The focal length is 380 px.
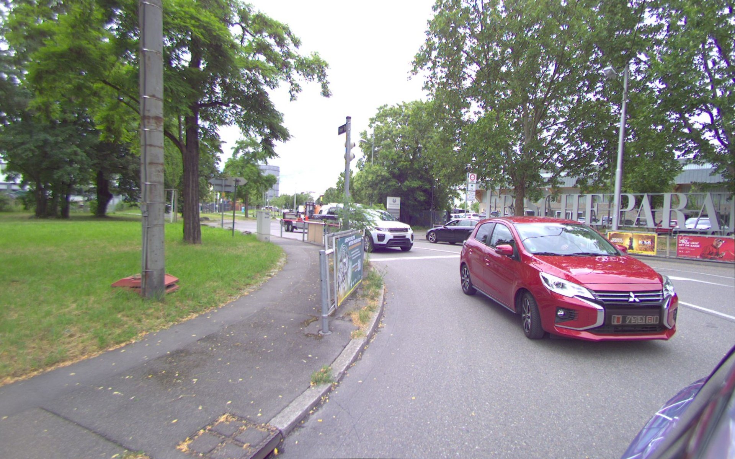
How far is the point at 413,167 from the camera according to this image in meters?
38.4

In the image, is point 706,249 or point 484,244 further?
point 706,249

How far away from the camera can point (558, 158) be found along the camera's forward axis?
2428 centimetres

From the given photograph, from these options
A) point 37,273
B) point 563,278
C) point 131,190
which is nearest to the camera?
point 563,278

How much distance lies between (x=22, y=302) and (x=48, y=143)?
2040 centimetres

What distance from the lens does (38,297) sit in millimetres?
4987

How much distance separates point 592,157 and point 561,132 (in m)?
4.17

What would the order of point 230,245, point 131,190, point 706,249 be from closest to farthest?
1. point 230,245
2. point 706,249
3. point 131,190

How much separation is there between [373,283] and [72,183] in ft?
83.6

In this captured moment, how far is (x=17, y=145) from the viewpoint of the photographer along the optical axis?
18.2 m

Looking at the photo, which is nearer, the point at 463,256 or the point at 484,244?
the point at 484,244

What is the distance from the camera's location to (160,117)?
5026 mm

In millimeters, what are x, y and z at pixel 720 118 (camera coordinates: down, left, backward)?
(-3974, -13807, -14647)

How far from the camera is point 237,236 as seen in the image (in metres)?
14.3

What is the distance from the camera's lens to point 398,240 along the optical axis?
45.7ft

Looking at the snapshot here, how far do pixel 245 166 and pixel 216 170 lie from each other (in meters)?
15.8

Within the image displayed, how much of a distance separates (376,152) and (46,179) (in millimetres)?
30676

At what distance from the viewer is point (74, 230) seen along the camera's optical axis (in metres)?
13.4

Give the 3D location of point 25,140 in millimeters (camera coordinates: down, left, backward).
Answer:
(-3911, 16076, -18133)

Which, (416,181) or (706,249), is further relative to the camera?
(416,181)

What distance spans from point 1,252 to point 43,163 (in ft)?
55.9

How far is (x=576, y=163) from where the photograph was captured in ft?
91.1

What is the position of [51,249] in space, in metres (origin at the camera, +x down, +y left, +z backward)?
(0.55, 7.28, -8.88)
